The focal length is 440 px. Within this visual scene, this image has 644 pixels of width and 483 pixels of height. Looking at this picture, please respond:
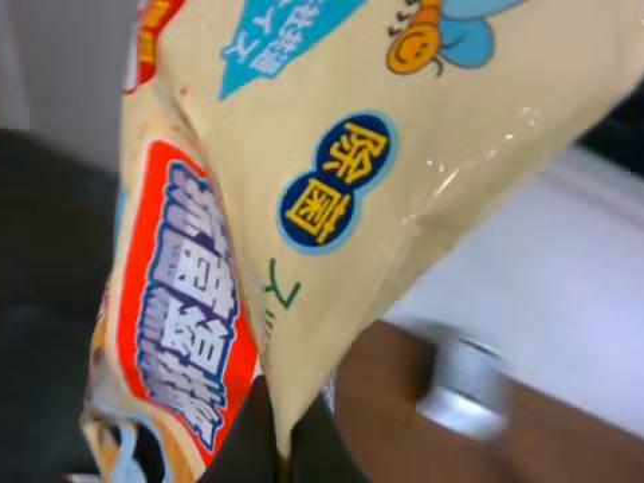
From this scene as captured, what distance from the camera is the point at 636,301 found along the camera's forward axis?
60.2 centimetres

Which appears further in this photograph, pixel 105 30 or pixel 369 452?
pixel 369 452

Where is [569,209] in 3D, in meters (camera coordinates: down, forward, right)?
(-0.037, 0.528, 0.287)

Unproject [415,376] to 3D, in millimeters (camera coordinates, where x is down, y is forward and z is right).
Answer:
(218, 715, 149)

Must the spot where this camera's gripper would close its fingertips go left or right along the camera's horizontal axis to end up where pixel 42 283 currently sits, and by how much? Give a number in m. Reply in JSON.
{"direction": "left", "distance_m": 0.307}

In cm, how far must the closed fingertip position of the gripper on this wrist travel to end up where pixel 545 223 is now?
53.8

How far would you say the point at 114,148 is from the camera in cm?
62.1

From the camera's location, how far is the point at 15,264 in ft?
1.503

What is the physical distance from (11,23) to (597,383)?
101.4cm

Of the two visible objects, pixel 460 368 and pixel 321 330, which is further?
pixel 460 368

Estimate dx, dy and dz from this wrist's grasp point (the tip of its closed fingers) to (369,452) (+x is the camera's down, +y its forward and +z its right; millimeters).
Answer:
(261, 516, 74)

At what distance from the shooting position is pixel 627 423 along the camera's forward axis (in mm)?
813

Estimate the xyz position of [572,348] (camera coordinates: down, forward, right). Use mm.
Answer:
(167, 707, 389)

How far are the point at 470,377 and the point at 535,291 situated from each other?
0.157 m

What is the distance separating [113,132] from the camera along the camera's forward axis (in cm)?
60.0

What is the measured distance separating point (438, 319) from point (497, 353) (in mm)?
102

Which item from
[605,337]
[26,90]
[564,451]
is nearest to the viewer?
[26,90]

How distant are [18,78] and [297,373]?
693mm

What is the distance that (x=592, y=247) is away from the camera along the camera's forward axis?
1.836ft

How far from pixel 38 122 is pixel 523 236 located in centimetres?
70.7

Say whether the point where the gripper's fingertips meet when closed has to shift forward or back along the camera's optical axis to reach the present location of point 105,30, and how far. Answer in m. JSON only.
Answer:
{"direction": "forward", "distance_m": 0.398}

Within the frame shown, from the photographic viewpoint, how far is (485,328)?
730mm

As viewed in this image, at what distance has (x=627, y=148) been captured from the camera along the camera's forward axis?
476mm

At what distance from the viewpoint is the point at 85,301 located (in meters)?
0.480

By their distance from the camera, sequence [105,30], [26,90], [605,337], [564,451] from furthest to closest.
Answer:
[564,451]
[605,337]
[26,90]
[105,30]

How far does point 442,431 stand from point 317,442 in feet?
2.265

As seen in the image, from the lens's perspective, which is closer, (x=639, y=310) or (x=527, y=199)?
(x=527, y=199)
